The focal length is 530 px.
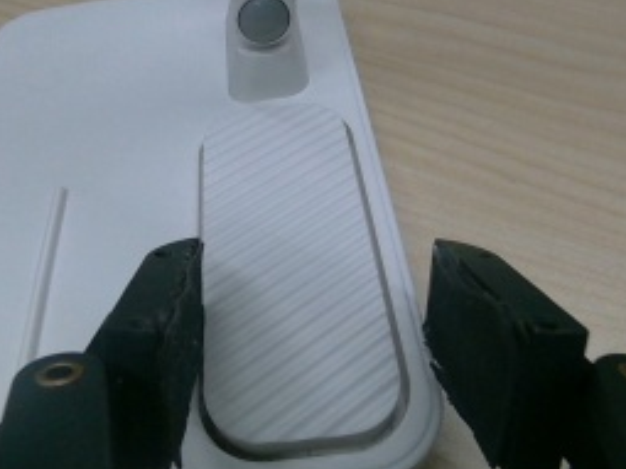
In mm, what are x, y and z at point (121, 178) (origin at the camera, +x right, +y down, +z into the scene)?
(-50, -15, 136)

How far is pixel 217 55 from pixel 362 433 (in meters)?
0.12

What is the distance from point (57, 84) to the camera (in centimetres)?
16.1

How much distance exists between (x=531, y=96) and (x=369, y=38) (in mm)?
59

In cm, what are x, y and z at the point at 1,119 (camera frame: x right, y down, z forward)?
(-9.4, -3.5, 15.3)

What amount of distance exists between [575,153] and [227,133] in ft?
0.33

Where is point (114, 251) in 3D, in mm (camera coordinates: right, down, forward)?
(-47, 4, 122)

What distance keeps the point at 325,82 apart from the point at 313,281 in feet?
0.23

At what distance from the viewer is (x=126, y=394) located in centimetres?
6.7

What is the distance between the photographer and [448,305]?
8.6cm

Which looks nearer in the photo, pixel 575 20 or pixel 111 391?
pixel 111 391

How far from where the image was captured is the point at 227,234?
0.347 feet

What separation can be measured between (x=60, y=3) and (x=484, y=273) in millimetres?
210

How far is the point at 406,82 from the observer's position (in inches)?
7.10

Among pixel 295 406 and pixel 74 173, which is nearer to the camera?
pixel 295 406

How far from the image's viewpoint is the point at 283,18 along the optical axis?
13.3cm

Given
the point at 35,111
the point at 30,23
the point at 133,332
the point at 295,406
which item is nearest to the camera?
the point at 133,332

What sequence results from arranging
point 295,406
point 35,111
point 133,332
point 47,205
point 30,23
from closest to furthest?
1. point 133,332
2. point 295,406
3. point 47,205
4. point 35,111
5. point 30,23

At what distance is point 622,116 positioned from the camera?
0.17 metres

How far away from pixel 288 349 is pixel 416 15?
0.488 feet

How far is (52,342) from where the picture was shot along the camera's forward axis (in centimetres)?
10.7

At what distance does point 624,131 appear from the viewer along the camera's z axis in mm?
166

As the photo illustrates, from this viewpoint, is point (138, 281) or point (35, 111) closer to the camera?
point (138, 281)
